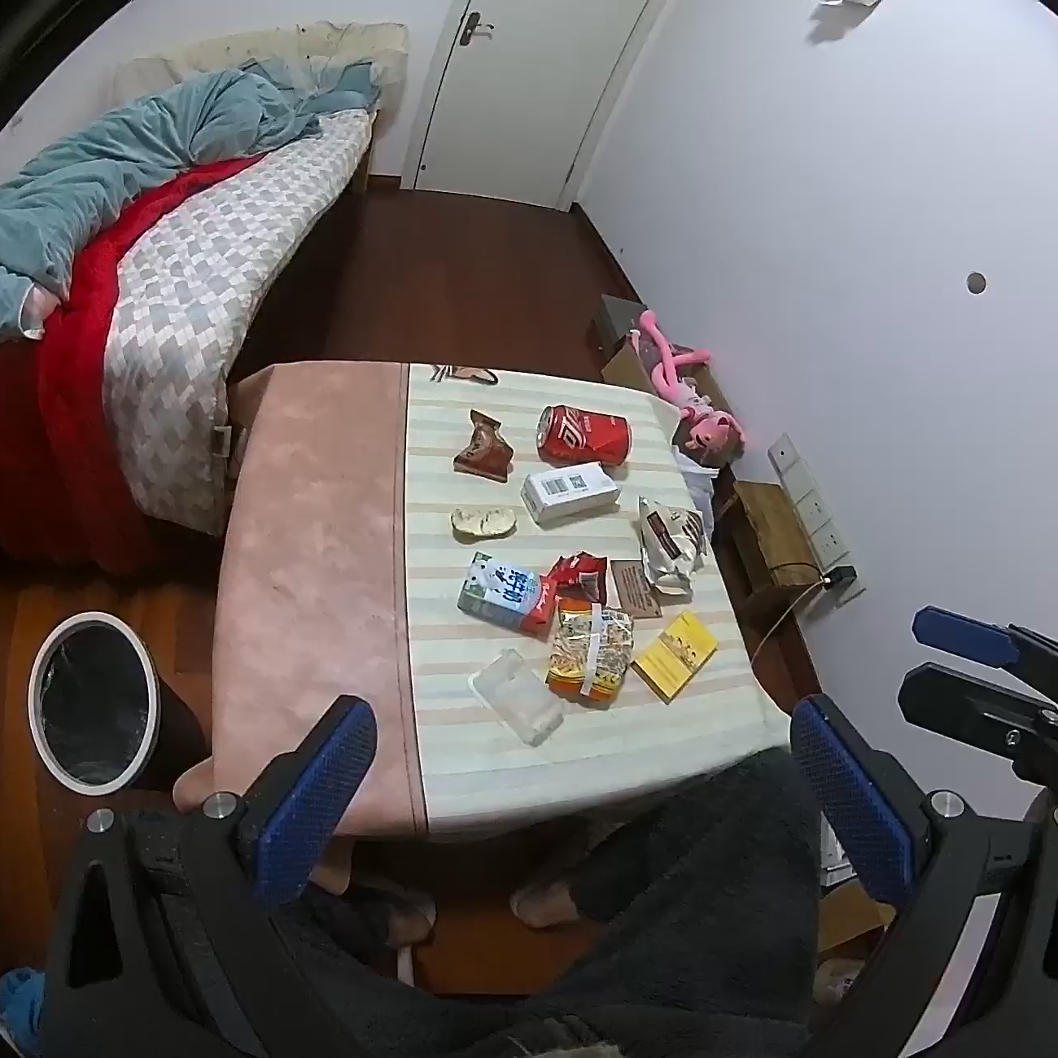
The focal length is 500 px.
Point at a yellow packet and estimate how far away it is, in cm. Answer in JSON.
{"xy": [675, 656], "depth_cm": 52.3}
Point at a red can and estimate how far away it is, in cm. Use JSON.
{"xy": [583, 436], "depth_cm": 59.8}
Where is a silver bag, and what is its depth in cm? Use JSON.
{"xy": [671, 544], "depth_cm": 56.9}
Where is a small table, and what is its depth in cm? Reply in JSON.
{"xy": [311, 570], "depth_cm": 44.1}
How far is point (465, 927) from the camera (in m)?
0.644
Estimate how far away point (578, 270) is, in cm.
194.9
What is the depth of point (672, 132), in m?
1.441
